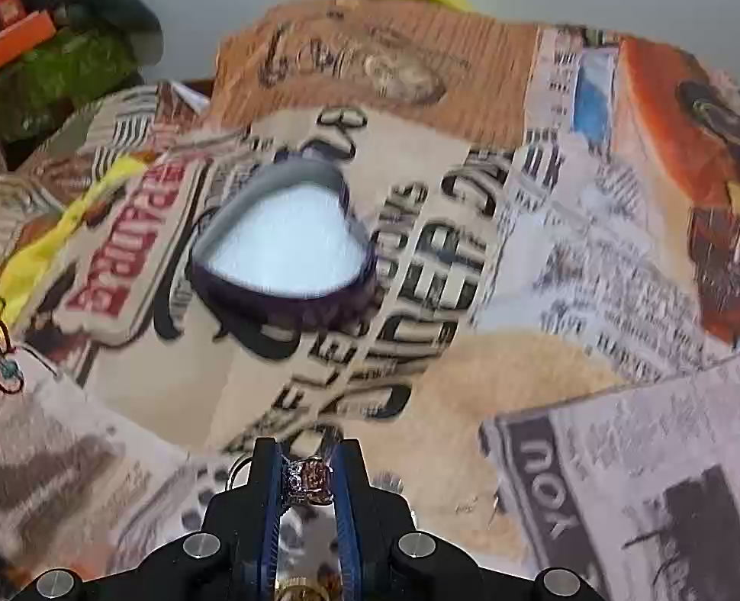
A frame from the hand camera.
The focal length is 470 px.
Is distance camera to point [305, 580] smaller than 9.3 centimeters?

No.

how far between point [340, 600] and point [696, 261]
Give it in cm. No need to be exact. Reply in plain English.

Just about 38 centimeters.

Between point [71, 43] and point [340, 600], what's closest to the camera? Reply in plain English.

Point [340, 600], by the look of it.

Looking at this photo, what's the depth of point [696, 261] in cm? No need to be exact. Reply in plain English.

Looks like 33 centimeters.

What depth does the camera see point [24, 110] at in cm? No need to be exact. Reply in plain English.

Its depth is about 118 centimeters.

